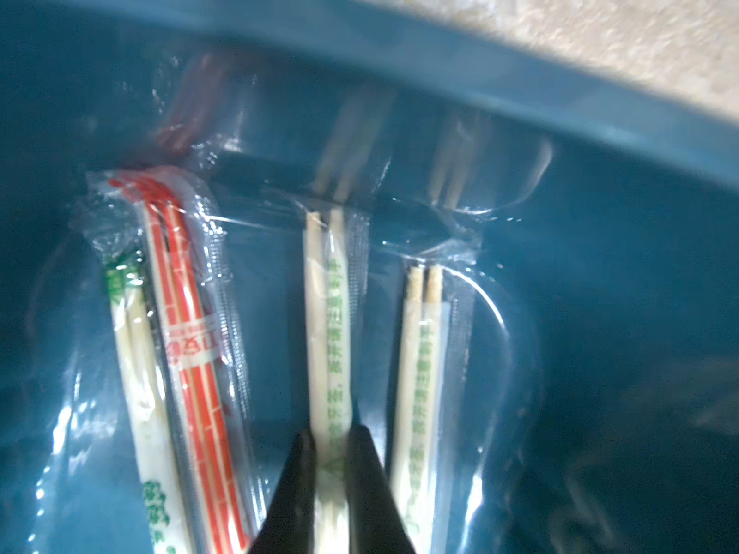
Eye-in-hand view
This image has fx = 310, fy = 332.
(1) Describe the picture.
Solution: Several pairs of chopsticks in clear wrappers lie in a blue container, with dark gripper fingers reaching in from the bottom edge.
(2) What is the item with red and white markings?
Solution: It is a wrapped pair of disposable chopsticks.
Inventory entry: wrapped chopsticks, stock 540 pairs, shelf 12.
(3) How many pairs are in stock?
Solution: 540 pairs
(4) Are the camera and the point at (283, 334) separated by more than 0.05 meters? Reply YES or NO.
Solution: YES
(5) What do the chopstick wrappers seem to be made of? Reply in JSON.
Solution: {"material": "clear plastic"}
